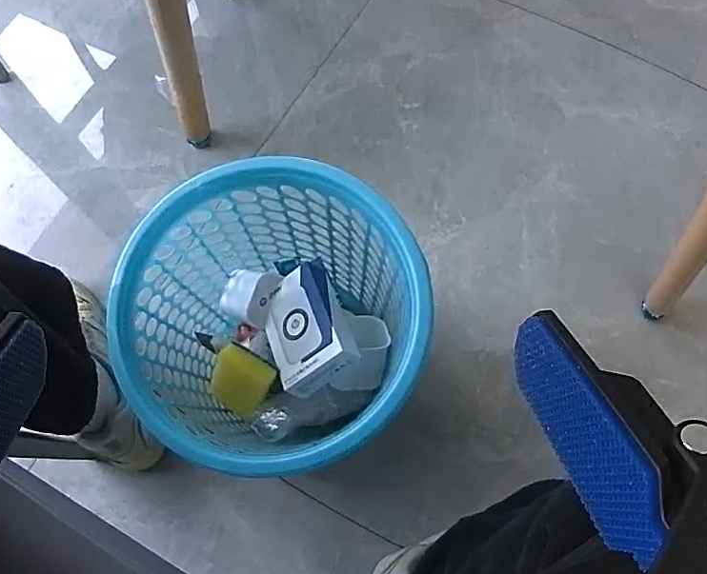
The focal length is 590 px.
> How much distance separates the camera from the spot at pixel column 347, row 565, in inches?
around 24.7 in
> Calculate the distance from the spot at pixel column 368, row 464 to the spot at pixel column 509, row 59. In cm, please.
around 60.8 cm
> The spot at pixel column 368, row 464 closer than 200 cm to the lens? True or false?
true
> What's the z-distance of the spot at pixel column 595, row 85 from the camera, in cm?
around 80.1 cm
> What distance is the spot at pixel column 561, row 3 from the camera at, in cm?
around 85.4 cm
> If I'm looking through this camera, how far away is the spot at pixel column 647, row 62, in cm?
around 80.9 cm
